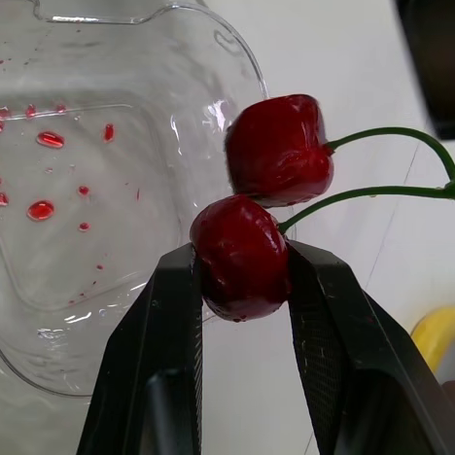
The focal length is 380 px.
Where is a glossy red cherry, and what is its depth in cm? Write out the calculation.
Location: (280, 163)
Edges: (268, 99), (289, 204)
Size in pixels = sqrt((289 - 268)^2 + (204 - 99)^2) = 107 px
Real size: about 2.8 cm
Depth = focal length * real size / size in pixels = 380 * 2.8 / 107 = 9.9 cm
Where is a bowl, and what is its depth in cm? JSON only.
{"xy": [66, 134], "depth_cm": 20.2}
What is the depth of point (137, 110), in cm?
22.5
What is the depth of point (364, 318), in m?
0.065
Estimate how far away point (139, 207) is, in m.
0.225
